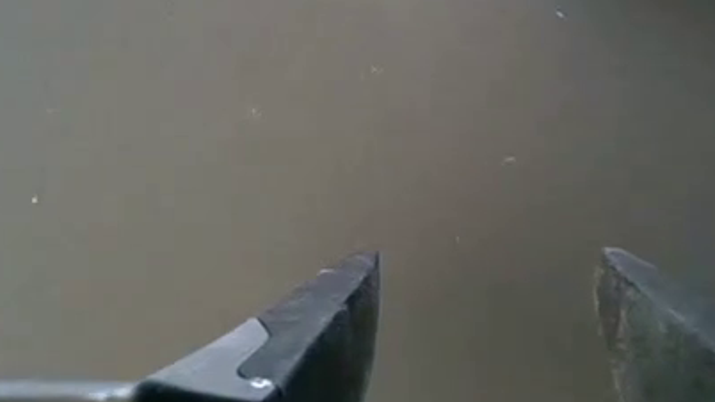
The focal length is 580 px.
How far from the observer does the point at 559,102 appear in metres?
0.174

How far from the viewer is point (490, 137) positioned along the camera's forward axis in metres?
0.177

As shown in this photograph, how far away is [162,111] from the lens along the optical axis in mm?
197

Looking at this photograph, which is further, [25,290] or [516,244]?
[25,290]

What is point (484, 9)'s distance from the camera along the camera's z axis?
0.180 m

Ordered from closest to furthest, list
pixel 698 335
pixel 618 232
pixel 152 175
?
pixel 698 335 < pixel 618 232 < pixel 152 175

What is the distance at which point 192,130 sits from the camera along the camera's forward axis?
0.195m

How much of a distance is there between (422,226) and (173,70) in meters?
0.097

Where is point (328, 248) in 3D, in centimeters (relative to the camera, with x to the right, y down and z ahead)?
(-0.8, 1.5, 18.4)

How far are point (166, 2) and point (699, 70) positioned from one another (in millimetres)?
176

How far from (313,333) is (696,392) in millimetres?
48

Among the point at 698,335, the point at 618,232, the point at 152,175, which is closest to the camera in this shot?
the point at 698,335

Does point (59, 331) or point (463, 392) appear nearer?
point (463, 392)

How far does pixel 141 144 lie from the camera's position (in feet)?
0.647

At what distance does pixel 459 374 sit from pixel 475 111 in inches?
3.21

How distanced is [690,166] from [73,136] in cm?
19.9

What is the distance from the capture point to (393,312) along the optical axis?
0.179 metres

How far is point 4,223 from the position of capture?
0.203 meters

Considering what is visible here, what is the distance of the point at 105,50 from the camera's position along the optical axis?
0.202 m

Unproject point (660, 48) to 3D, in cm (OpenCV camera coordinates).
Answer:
(9.6, -4.8, 17.0)

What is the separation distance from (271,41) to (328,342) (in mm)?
137

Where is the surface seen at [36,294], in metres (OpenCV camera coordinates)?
(-0.101, 0.030, 0.199)

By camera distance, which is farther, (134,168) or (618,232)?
(134,168)
